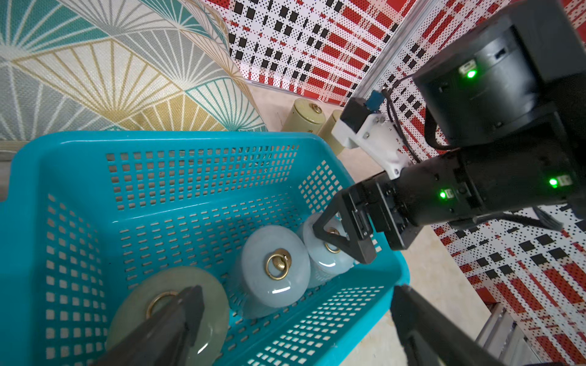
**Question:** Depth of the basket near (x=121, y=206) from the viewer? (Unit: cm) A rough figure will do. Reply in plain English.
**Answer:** The basket near (x=121, y=206) sits 24 cm from the camera.

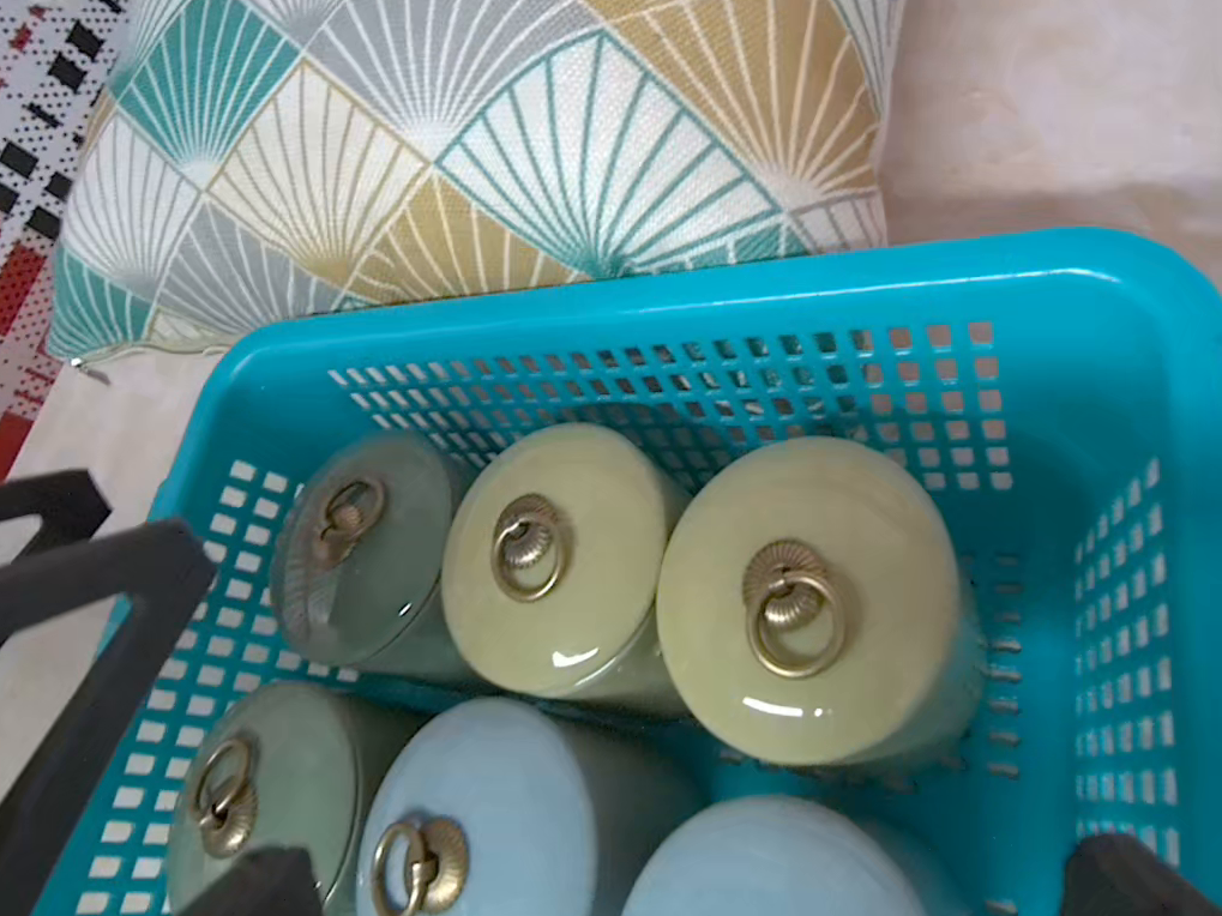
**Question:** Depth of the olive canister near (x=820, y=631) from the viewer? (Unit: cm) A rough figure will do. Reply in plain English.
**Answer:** The olive canister near (x=820, y=631) sits 20 cm from the camera.

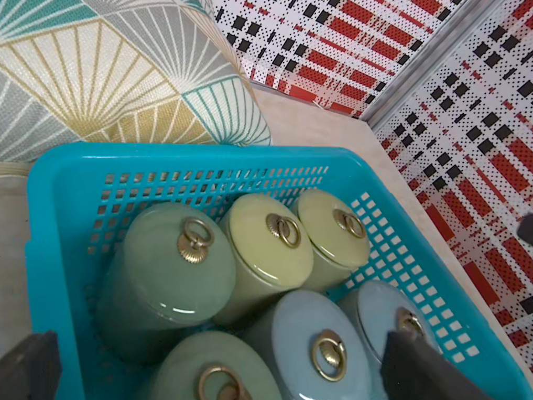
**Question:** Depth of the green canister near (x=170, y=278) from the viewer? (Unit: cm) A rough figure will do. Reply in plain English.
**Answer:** The green canister near (x=170, y=278) sits 21 cm from the camera.

